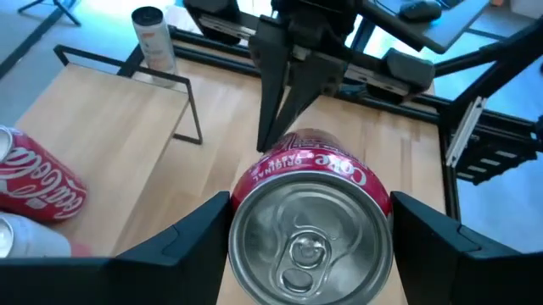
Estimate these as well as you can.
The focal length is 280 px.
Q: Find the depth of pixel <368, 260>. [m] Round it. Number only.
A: 0.09
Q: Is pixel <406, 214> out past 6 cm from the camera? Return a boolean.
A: True
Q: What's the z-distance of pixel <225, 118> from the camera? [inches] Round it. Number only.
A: 23
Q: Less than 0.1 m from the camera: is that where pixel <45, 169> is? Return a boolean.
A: False
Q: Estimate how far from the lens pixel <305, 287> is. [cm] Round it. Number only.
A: 9
